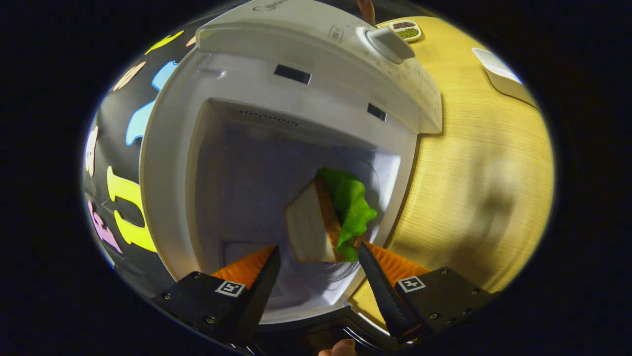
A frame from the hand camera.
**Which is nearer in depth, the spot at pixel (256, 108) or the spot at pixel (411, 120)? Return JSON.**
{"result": "spot at pixel (256, 108)"}

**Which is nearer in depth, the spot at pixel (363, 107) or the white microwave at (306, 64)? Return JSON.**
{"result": "white microwave at (306, 64)"}

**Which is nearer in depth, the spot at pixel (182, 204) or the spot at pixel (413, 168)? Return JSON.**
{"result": "spot at pixel (182, 204)"}

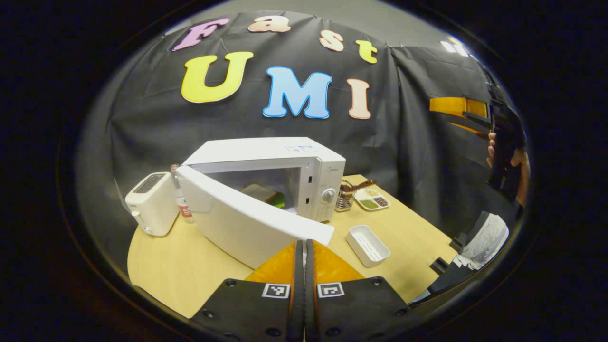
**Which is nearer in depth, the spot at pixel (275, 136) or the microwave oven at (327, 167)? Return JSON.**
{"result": "microwave oven at (327, 167)"}

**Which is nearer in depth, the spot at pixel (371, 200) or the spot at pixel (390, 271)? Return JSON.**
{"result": "spot at pixel (390, 271)"}

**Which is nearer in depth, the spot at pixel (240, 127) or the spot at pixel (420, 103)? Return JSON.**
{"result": "spot at pixel (240, 127)"}

